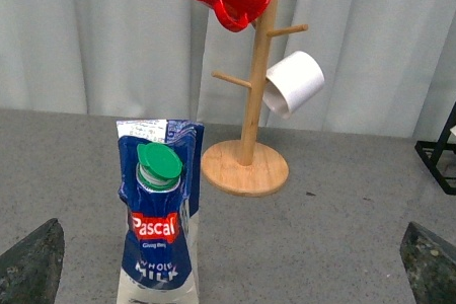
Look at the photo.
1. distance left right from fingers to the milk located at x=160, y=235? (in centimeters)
Approximately 3 cm left.
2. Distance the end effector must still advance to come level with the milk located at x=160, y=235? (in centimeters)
Close to 13 cm.
